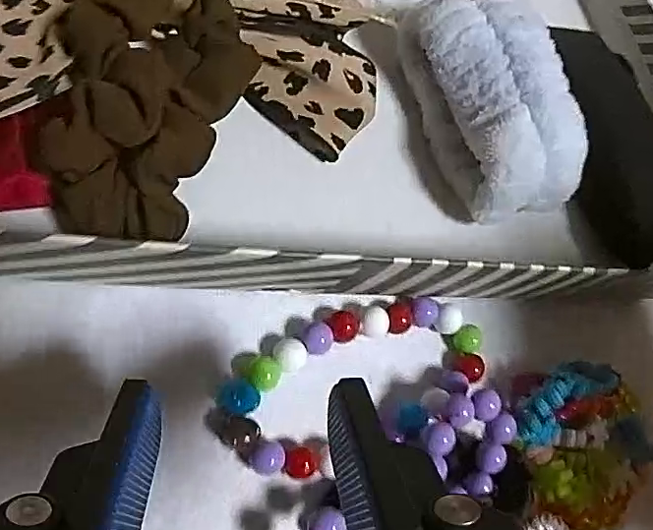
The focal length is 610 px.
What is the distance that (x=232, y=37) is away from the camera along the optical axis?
0.17m

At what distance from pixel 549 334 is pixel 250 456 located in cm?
11.6

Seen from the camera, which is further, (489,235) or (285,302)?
(489,235)

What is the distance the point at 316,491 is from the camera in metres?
0.16

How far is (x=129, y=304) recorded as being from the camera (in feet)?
0.51

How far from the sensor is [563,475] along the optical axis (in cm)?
17.5

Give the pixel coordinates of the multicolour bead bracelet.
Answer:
(332,356)

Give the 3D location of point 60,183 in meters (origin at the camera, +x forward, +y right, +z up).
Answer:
(0.140, -0.066, 0.020)

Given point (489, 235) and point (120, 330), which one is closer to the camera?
point (120, 330)

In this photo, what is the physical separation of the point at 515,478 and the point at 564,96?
4.85 inches

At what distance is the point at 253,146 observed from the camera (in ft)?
0.61

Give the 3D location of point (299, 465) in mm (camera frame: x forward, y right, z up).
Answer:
(154, -6, -53)

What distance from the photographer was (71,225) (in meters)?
0.14

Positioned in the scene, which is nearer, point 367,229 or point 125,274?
point 125,274

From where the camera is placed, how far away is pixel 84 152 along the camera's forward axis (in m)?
0.14

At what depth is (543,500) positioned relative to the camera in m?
0.17

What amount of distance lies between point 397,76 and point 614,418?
14.7 cm

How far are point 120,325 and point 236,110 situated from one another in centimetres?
7.9
